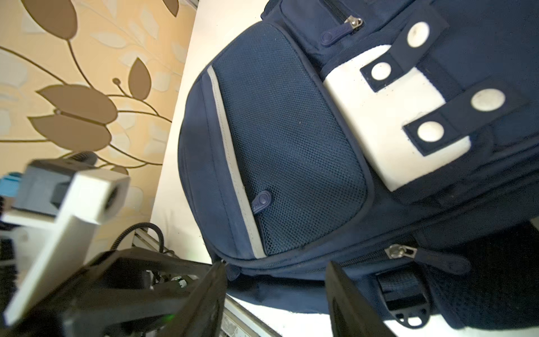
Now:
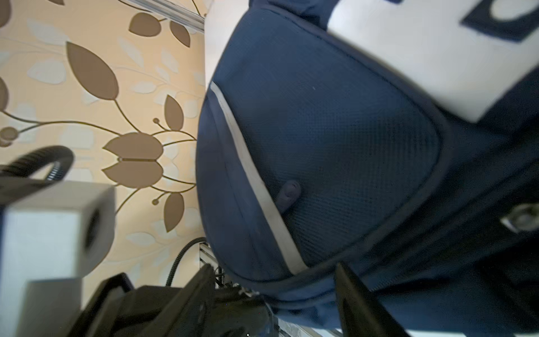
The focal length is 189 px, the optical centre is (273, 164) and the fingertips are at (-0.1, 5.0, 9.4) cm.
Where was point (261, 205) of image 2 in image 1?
[239, 202]
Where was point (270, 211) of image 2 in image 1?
[245, 209]
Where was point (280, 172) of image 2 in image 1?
[257, 180]
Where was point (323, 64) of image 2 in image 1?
[311, 107]
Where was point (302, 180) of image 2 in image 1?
[273, 193]
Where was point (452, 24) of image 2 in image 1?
[398, 126]
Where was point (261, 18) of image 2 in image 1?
[274, 37]
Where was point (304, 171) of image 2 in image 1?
[275, 187]
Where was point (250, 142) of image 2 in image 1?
[237, 145]
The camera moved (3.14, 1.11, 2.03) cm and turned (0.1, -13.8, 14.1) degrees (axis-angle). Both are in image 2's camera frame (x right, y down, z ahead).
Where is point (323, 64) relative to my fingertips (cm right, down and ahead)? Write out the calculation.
In image 1: (311, 107)
Lens distortion: small
With the camera's turn undone = (311, 107) rotated by (-0.1, 13.8, -14.1) degrees = (344, 89)
Shift in y = 89 − 64 = 25 px
Pixels from centre = 89 − 164 = -75 px
Depth = (focal length × move down − pixels from centre × move ahead) ÷ shift = (189 × 1.11 − (-75) × 2.03) ÷ 25 = (209.79 − (-152.25)) ÷ 25 = 362.04 ÷ 25 = 14.5 cm
Right of the camera ≈ 3.9 cm
Down from the camera ≈ -7.2 cm
Offset = (right, down, depth) − fingertips = (3.9, -7.2, 14.5) − (-0.1, 5.0, 9.4) = (4.0, -12.2, 5.1) cm
Would the fingertips close on that exact spot? no
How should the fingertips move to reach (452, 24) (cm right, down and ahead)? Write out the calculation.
In image 1: (398, 126)
Lens distortion: small, but non-square pixels can throw off triangulation
Depth ≈ 8.8 cm
Right of the camera ≈ 8.4 cm
Down from the camera ≈ -6.1 cm
Offset = (right, down, depth) − fingertips = (8.4, -6.1, 8.8) − (-0.1, 5.0, 9.4) = (8.5, -11.1, -0.6) cm
Would the fingertips close on that exact spot? no
